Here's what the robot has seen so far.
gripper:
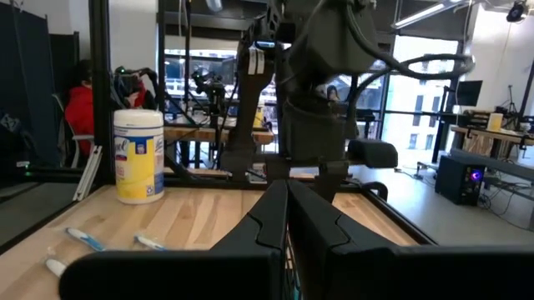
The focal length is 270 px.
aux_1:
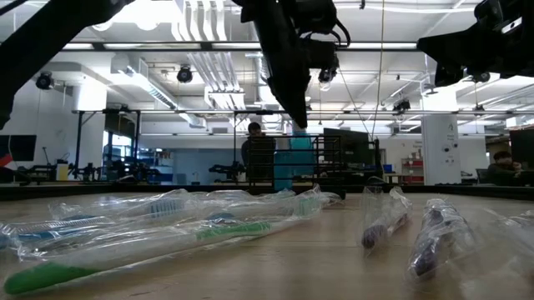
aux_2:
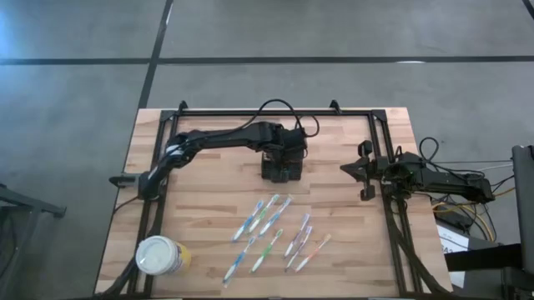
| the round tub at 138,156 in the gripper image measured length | 21.5 centimeters |
